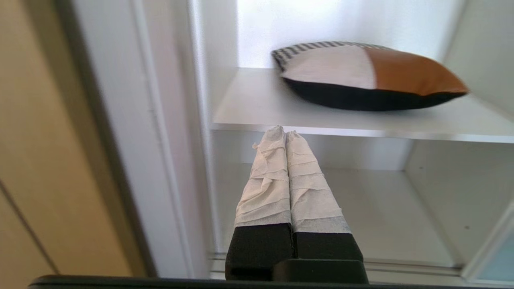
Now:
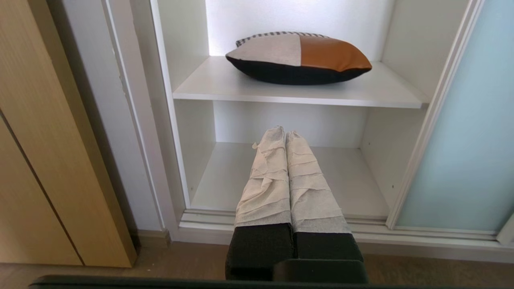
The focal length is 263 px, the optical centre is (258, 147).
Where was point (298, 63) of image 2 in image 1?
[372, 86]
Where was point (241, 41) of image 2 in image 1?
[281, 53]
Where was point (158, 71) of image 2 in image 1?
[197, 95]
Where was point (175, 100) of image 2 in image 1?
[213, 131]
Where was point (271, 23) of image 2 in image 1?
[315, 30]
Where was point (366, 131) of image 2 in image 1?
[416, 154]
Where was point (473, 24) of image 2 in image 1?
out of view
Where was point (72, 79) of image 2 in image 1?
[89, 116]
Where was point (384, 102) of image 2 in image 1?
[481, 137]
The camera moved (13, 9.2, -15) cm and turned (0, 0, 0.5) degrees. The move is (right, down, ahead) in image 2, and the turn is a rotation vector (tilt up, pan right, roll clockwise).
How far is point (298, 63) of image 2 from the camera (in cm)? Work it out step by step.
In image 1: (372, 86)
Lens distortion: small
Corrected for the turn = (372, 86) rotated by (0, 0, -0.5) degrees = (371, 85)
Disparity in x = 371 − 298 = 73 px
Pixels from centre = 371 − 258 = 113 px
Depth = (focal length × move right − pixels from centre × move ahead) ÷ disparity = (263 × 13 − 113 × (-15)) ÷ 73 = (3419 − (-1695)) ÷ 73 = 5114 ÷ 73 = 70.1 cm
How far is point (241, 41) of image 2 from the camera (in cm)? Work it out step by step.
In image 1: (281, 53)
Lens distortion: small
Corrected for the turn = (281, 53) rotated by (0, 0, -0.5) degrees = (280, 53)
Disparity in x = 280 − 241 = 39 px
Pixels from centre = 280 − 258 = 22 px
Depth = (focal length × move right − pixels from centre × move ahead) ÷ disparity = (263 × 13 − 22 × (-15)) ÷ 39 = (3419 − (-330)) ÷ 39 = 3749 ÷ 39 = 96.1 cm
